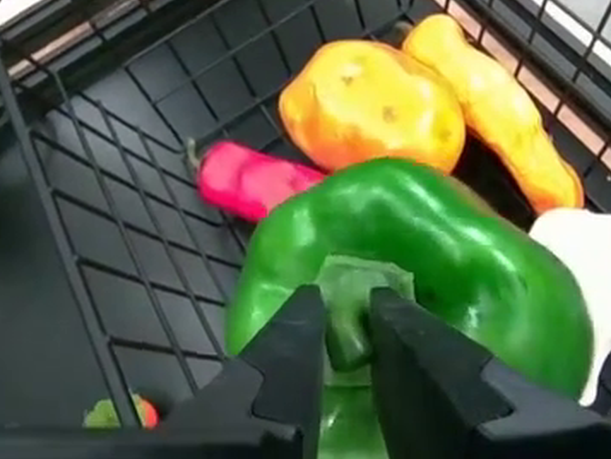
depth of point [603, 149]: 25.7 cm
point [420, 65] depth value: 24.6 cm
point [550, 64] farther than point [361, 175] by: 14.5 cm
point [550, 64]–point [596, 292] distance: 12.2 cm
point [346, 141] → point [420, 65] length: 4.8 cm
point [346, 141] z distance from camera: 24.2 cm
point [603, 149] to point [500, 245] straight line: 18.1 cm
